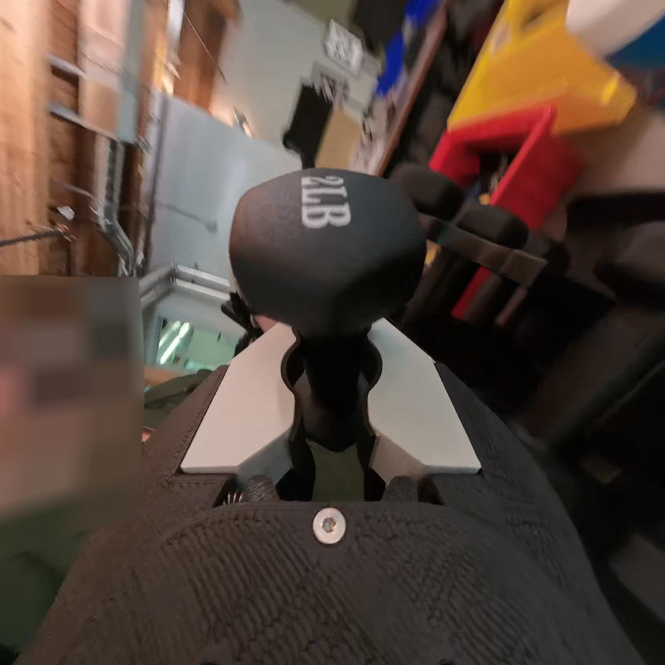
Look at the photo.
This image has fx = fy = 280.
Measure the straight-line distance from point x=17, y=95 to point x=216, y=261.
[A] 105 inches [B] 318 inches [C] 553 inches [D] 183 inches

[A] 105 inches

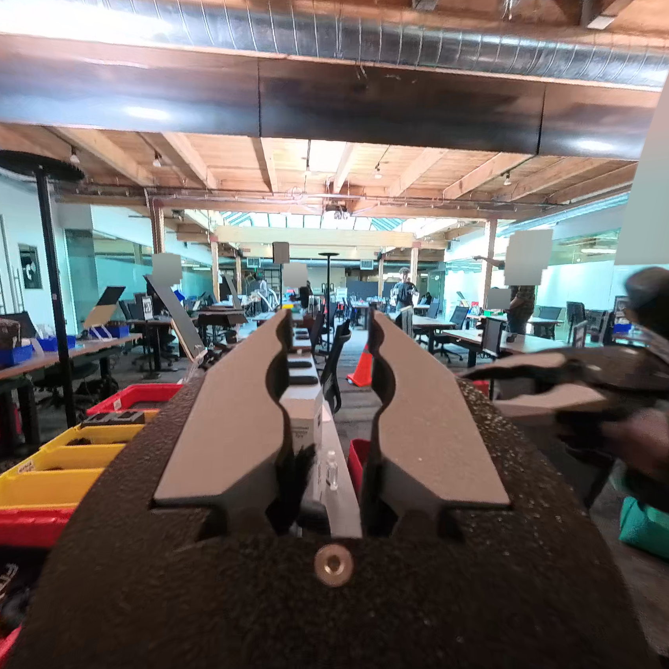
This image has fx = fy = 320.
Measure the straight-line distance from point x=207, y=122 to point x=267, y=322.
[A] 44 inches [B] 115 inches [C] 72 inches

[B] 115 inches

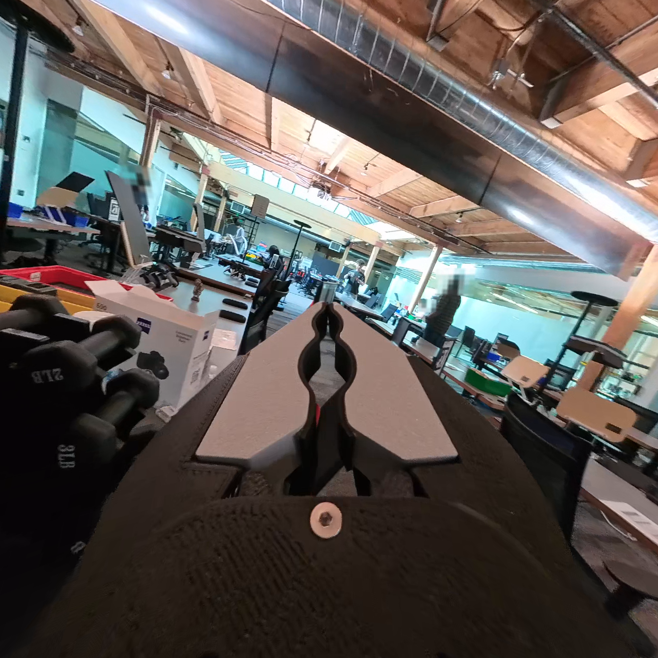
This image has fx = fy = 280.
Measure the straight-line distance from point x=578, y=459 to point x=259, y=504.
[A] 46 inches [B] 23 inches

[A] 46 inches

